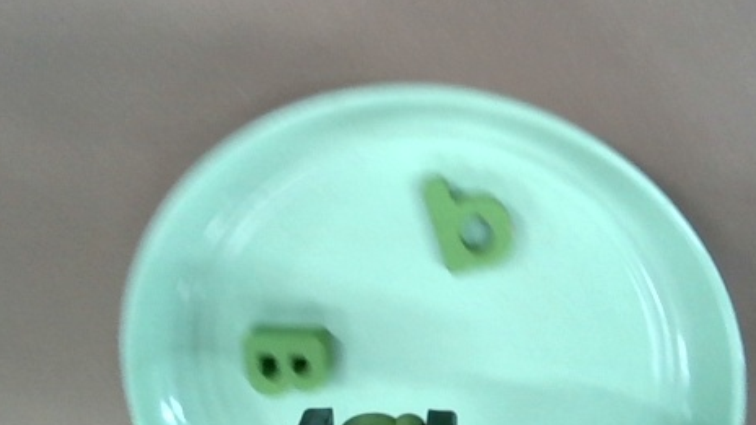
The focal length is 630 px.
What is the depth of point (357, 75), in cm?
20.2
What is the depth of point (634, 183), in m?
0.172
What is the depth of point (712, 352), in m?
0.188
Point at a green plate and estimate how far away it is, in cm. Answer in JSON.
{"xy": [584, 354], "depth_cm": 21.2}
